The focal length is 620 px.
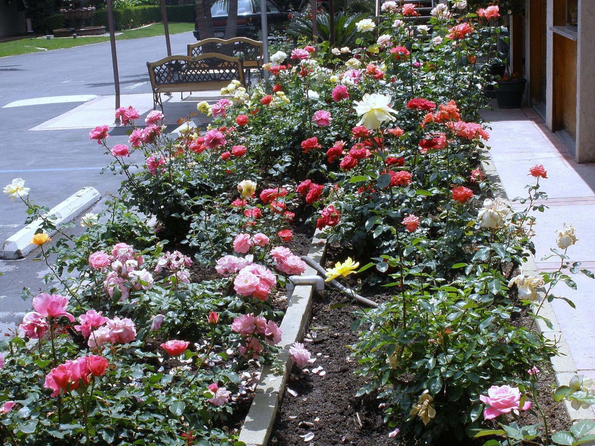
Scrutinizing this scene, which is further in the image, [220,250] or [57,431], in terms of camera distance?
[220,250]

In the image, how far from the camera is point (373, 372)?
2.53m

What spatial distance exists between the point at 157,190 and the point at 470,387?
9.86 feet

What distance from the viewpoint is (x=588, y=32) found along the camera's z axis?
5977mm

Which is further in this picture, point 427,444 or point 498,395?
point 427,444

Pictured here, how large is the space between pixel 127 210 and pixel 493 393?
10.6 ft

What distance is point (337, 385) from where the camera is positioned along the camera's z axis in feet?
9.39

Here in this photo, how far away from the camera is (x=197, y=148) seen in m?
4.55

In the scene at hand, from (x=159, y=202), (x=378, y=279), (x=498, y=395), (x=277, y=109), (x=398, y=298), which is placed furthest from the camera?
(x=277, y=109)

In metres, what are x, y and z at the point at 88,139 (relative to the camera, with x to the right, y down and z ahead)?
(-3.21, -1.29, 9.56)

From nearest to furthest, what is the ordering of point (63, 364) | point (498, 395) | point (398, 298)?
point (498, 395) < point (63, 364) < point (398, 298)

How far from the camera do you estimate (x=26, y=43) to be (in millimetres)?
31500

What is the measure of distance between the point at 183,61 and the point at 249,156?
7491 millimetres

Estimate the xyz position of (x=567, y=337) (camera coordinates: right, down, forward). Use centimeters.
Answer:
(129, 55, 297)

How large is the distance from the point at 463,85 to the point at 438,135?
1726 millimetres

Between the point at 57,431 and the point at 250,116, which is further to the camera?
the point at 250,116

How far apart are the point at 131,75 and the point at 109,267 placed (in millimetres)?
16054

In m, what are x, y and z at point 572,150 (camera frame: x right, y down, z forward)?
(2.87, -0.75, 6.49)

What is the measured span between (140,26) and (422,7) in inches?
1400

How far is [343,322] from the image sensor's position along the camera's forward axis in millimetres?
3430

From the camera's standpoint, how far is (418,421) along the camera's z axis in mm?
2229

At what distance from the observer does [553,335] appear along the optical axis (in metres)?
2.94

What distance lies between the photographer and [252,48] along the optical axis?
12.3m
